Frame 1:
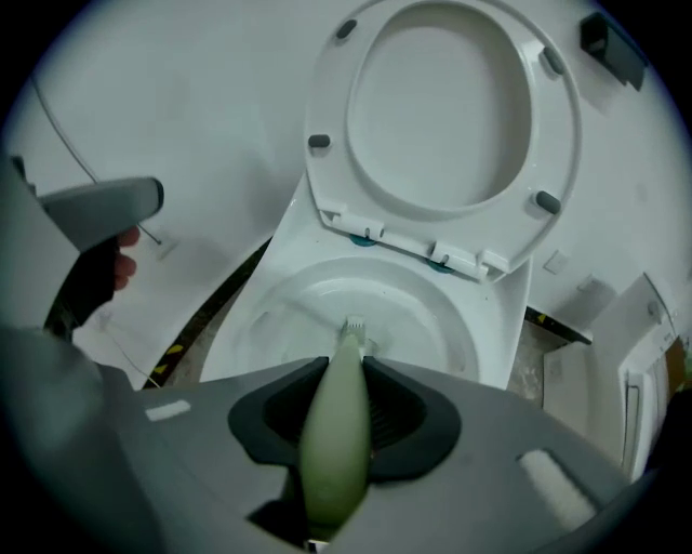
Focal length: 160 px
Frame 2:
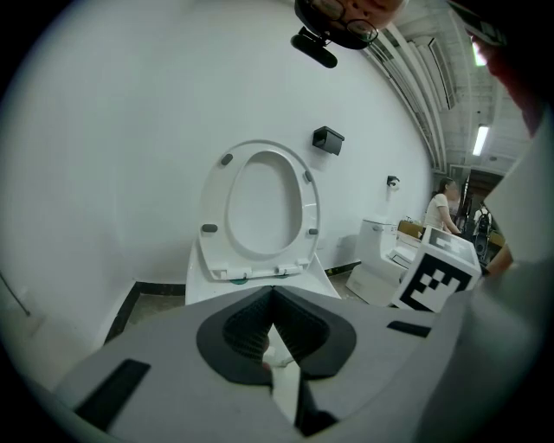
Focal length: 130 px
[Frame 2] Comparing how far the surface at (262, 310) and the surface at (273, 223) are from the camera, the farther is the surface at (273, 223).
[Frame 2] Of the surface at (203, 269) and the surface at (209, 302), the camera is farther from the surface at (203, 269).
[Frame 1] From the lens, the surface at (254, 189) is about 62 cm away.
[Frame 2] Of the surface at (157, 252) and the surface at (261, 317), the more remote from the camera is the surface at (157, 252).
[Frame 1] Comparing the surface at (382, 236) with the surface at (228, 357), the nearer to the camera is the surface at (228, 357).
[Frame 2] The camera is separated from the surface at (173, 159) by 48 cm.
